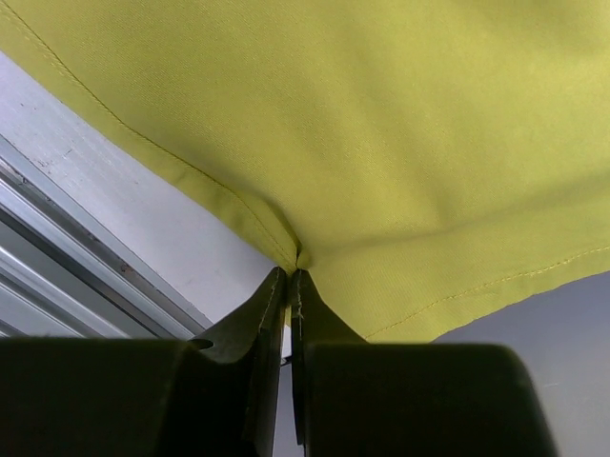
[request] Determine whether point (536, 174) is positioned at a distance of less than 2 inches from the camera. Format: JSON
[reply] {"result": false}
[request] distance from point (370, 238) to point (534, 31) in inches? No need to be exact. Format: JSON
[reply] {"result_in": 3}
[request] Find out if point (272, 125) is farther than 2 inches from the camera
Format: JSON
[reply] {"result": true}
